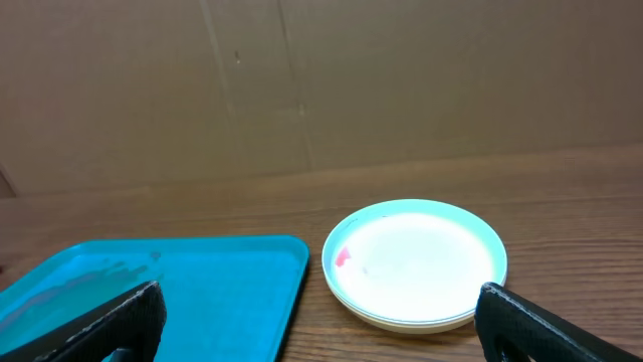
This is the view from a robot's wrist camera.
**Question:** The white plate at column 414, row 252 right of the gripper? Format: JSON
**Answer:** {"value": true}

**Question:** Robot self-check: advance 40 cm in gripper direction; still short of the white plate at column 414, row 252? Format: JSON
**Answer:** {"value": false}

